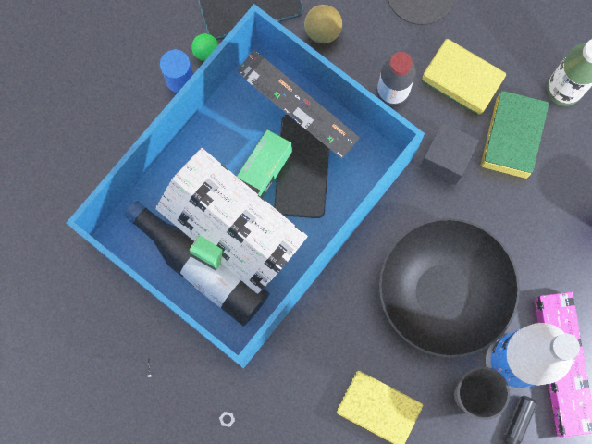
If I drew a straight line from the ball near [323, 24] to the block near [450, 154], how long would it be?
0.27 m
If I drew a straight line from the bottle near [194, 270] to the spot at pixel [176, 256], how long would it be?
0.03 m
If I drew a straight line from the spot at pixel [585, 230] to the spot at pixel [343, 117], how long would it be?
0.39 m
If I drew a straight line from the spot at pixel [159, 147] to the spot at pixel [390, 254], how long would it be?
0.37 m
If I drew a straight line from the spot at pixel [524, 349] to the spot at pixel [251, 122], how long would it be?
0.53 m
